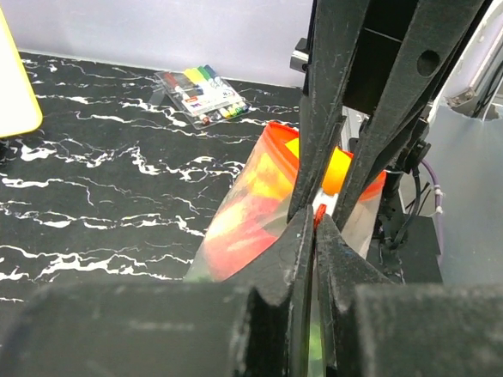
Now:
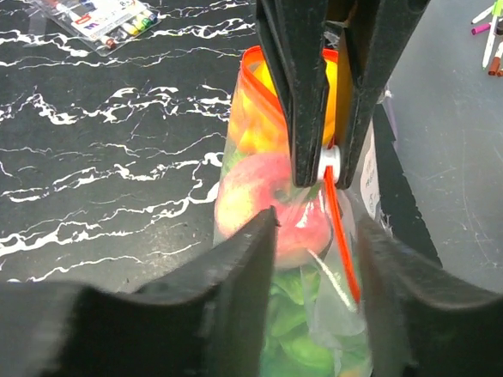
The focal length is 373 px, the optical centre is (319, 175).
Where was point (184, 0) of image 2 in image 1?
[274, 100]
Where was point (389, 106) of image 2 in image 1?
[439, 221]
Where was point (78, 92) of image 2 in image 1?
[168, 152]
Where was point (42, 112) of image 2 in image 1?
[135, 161]
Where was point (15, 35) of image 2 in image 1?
[137, 102]
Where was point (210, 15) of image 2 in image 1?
[292, 115]
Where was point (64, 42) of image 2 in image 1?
[171, 113]
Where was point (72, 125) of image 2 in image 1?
[154, 176]
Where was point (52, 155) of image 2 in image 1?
[130, 196]
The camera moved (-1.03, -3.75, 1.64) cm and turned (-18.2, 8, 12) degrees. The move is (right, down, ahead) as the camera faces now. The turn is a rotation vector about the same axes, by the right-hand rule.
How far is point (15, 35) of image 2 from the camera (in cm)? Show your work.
Match in image 1: (137, 102)
Lens distortion: too large to triangulate
Depth ≈ 48.0 cm
